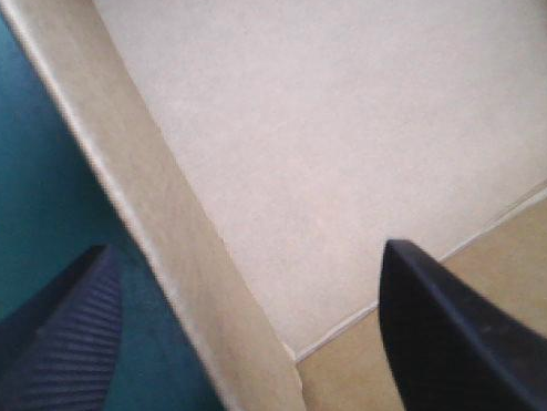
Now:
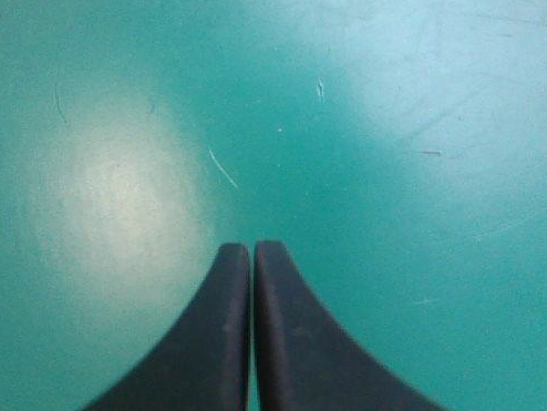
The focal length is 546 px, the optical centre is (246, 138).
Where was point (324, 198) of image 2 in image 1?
out of view
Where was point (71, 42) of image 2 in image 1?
out of view
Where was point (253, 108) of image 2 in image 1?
out of view
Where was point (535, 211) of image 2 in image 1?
out of view
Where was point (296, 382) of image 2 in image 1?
on the gripper
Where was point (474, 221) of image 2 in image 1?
out of view
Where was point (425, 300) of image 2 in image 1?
out of view
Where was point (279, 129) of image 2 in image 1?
out of view
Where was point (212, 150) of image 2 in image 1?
out of view
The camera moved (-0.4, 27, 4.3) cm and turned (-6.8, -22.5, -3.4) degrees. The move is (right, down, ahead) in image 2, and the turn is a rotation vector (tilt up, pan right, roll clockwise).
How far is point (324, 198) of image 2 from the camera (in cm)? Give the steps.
Same point in image 1: out of view, so can't triangulate
Depth ~ 22.9 cm
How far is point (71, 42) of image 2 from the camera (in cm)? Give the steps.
Same point in image 1: out of view, so can't triangulate
Depth ~ 23.7 cm
